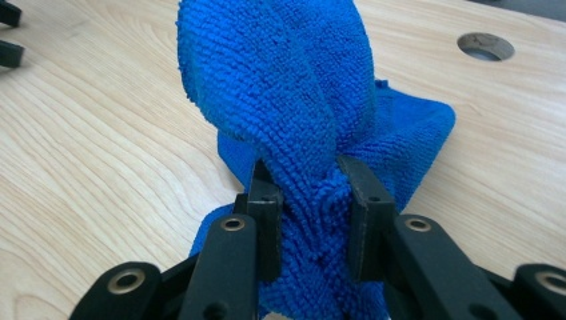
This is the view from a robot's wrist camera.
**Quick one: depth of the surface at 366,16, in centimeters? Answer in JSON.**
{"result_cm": 32.3}

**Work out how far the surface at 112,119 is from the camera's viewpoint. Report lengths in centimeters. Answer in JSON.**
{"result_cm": 24.2}

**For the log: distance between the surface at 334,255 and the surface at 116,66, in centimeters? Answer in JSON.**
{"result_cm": 29.9}

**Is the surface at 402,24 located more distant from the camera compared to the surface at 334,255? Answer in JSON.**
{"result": true}

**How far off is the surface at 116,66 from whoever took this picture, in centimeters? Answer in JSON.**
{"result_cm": 28.9}

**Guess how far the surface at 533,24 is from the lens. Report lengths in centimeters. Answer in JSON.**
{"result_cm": 29.9}

